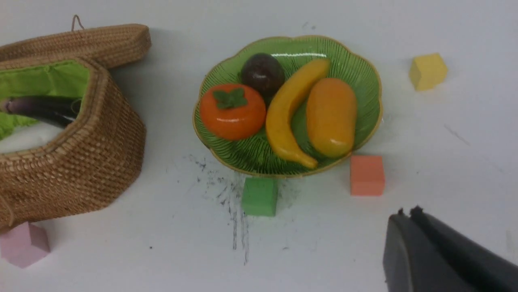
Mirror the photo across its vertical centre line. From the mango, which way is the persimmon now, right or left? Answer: right
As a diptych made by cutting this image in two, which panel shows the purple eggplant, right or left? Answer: left
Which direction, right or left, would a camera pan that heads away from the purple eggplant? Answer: right
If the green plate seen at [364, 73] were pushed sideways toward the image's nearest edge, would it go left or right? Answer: right
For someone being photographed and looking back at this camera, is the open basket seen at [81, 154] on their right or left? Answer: right
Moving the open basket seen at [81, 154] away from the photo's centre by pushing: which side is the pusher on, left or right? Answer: right
